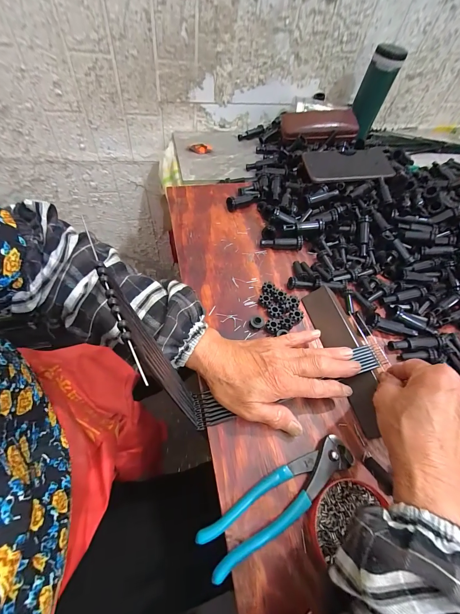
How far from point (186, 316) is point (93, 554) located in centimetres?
33.1

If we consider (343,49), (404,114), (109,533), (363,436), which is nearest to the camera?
(363,436)

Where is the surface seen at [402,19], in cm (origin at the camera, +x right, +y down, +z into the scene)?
(35.2, -58.8, 53.5)

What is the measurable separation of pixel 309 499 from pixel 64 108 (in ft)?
2.586

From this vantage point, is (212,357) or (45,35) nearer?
(212,357)

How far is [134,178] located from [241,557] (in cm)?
78.9

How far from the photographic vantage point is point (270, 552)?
0.232 meters

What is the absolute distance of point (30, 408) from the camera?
0.228 meters

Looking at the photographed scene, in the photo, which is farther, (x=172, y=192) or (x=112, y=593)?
(x=172, y=192)

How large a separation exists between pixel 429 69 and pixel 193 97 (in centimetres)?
57.6

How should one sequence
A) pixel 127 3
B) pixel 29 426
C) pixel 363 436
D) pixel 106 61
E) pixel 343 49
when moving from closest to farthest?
pixel 29 426 → pixel 363 436 → pixel 127 3 → pixel 106 61 → pixel 343 49

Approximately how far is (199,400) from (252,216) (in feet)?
1.081

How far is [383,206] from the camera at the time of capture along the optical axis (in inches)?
18.19

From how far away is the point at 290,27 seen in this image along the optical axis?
518 mm

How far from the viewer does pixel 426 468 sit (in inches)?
7.36

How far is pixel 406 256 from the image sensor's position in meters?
0.424

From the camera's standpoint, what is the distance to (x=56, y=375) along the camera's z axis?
1.384 feet

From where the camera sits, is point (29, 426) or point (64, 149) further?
point (64, 149)

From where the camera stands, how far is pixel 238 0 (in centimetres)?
47.2

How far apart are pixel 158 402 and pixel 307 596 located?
901 millimetres

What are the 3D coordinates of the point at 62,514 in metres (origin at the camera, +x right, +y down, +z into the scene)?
(-0.139, 0.172, 0.217)

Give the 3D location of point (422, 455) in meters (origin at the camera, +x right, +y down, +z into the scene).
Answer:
(0.142, 0.109, 0.192)

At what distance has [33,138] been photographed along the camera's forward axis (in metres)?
0.579
